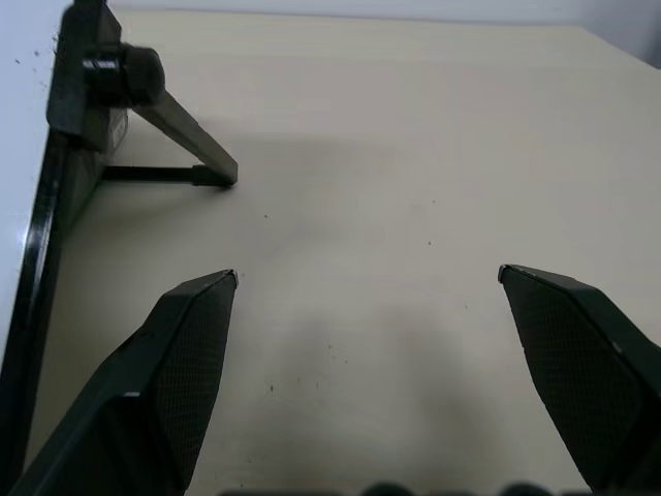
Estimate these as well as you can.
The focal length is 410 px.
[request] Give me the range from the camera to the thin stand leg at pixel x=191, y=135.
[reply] 145 mm.
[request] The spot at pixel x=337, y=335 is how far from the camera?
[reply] 145 mm.
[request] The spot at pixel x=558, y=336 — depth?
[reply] 78 mm.
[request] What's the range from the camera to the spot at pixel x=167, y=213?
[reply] 193 mm.
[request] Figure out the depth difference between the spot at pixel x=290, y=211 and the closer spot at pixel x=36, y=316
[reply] 115 mm.
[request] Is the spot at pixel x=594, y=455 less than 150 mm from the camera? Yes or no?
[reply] Yes.
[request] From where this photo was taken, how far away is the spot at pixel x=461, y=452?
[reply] 114 mm.
